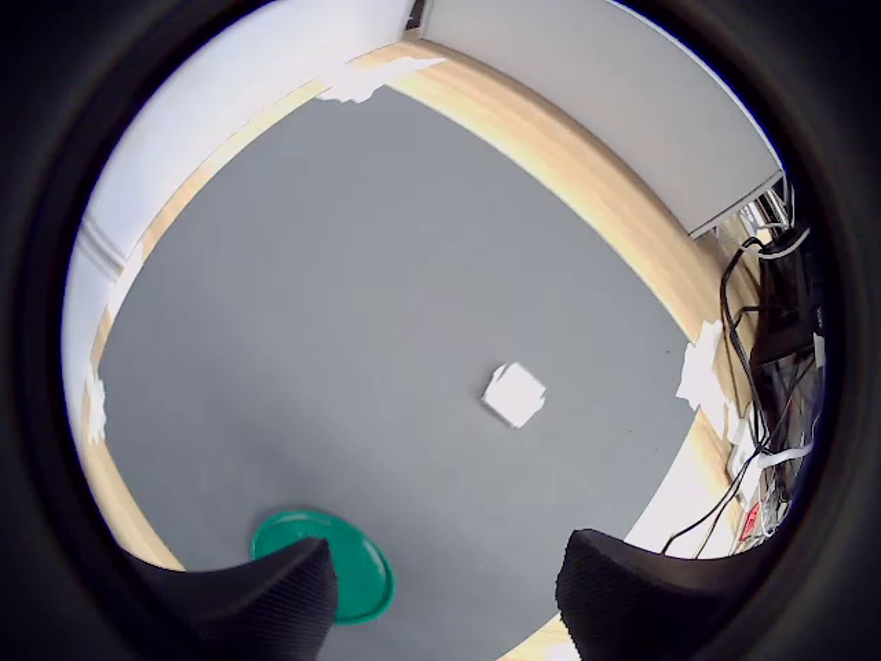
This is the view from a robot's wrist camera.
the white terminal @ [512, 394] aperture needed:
3 centimeters
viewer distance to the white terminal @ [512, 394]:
20 centimeters
